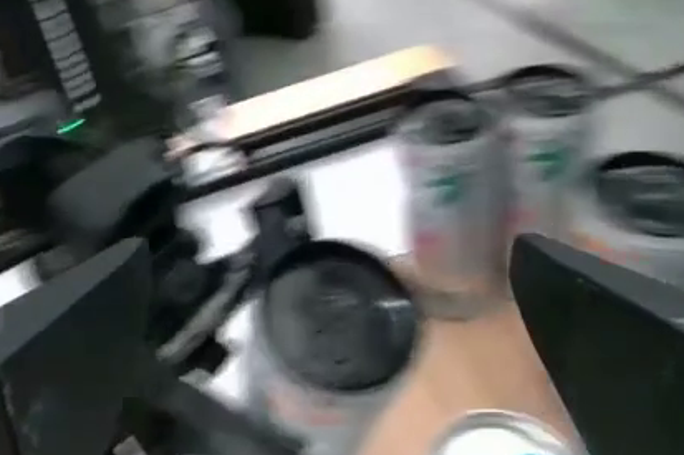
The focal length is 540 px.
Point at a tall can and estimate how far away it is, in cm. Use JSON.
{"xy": [335, 313], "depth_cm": 17.1}
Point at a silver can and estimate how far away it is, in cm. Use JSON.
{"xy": [651, 202], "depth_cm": 22.6}
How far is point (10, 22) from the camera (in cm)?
31.2
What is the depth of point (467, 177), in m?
0.296
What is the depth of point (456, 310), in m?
0.371
